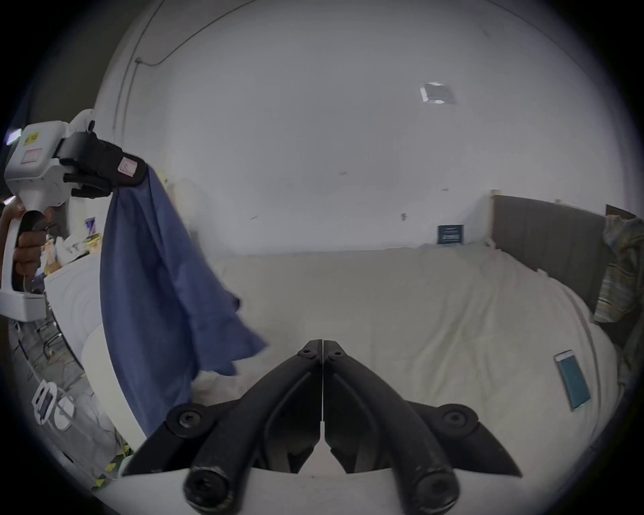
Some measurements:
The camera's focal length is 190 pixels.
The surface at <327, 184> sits 109.4 cm from the camera.
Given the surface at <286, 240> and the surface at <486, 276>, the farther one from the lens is the surface at <286, 240>.
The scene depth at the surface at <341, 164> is 103.7 cm.
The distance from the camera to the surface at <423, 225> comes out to 103.3 cm.
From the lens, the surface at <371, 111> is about 88.5 cm away.
